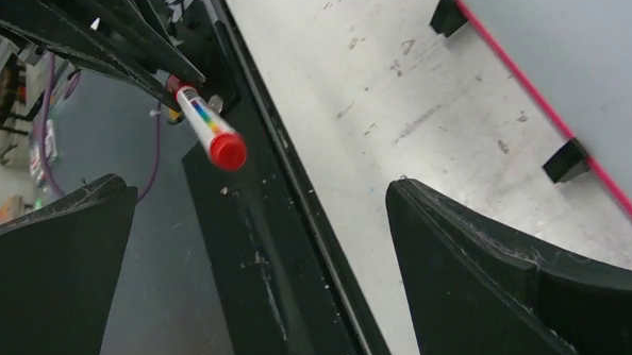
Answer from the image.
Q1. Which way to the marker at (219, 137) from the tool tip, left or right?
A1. Left

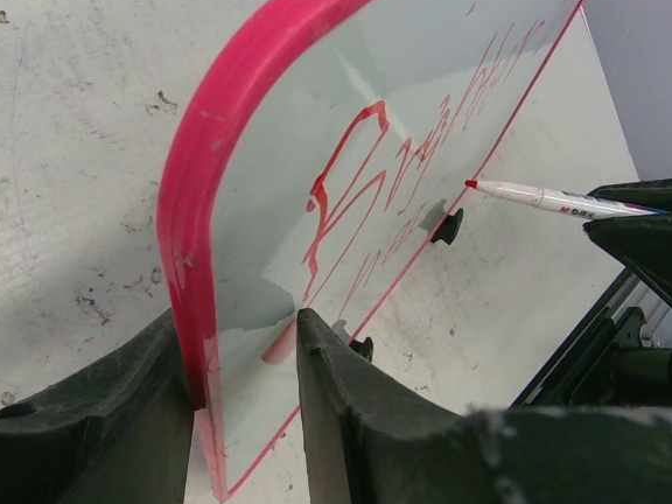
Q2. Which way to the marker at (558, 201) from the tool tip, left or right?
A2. Right

